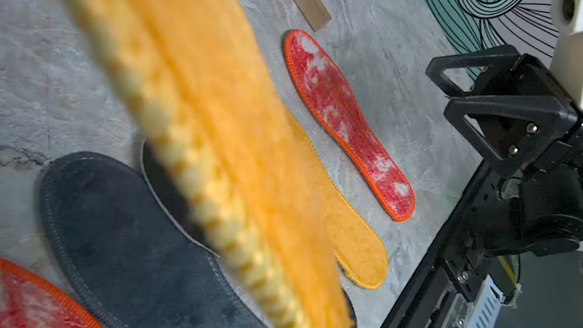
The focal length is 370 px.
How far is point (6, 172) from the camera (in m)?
0.226
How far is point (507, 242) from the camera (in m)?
0.456
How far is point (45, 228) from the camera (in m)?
0.227
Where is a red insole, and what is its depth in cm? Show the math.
Location: (321, 83)
Endpoints: (290, 33), (404, 220)
Apparent size = √((404 - 290)² + (220 - 33)²) = 219 px
Actual size ≈ 24.0 cm
Distance from the camera = focal length · actual size / apparent size = 370 · 24.0 / 219 = 40.5 cm
